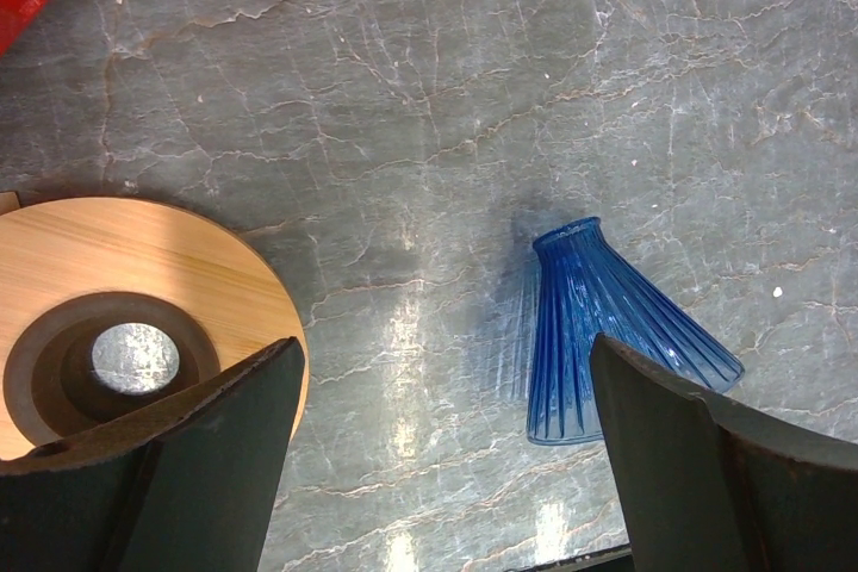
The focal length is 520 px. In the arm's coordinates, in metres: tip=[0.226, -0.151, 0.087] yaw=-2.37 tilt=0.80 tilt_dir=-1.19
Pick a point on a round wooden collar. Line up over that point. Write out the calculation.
Round wooden collar: at (72, 249)
Where the gripper would land: (383, 305)
Error right in the image: about -0.103 m
Error up in the image: about 0.029 m
Image right, in the arm's axes = (cos(yaw), sin(yaw)) = (cos(-2.37), sin(-2.37)) = (-0.717, -0.697)
Image up, in the arm's axes = (-sin(yaw), cos(yaw)) = (0.697, -0.717)
Move = error right * image right + error up * image up = -0.103 * (-0.717, -0.697) + 0.029 * (0.697, -0.717) = (0.094, 0.051) m
Target = tip + move = (0.226, -0.151) + (0.094, 0.051) = (0.320, -0.100) m
Length of the move = sqrt(0.094^2 + 0.051^2) = 0.107 m
Lined up to begin with (within 0.02 m)? 0.107 >= 0.02, so no
